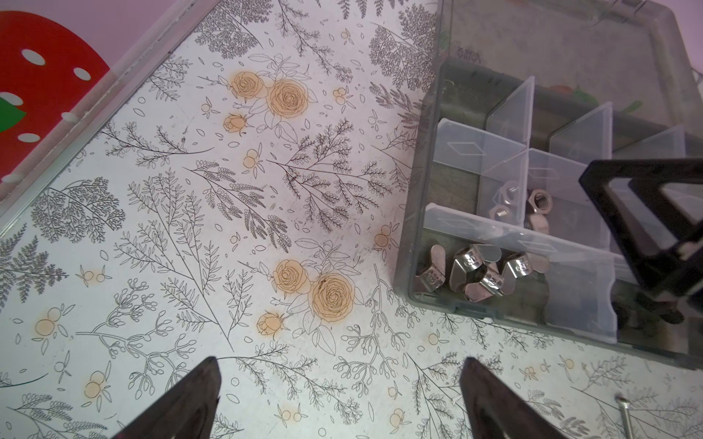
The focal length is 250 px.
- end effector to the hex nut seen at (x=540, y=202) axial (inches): 6
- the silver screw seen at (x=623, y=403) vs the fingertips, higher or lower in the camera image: lower
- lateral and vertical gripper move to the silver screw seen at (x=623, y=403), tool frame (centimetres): right: 26 and down: 15
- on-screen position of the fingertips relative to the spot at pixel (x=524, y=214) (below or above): below
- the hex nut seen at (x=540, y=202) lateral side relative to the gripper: right
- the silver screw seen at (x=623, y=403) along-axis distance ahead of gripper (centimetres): 7
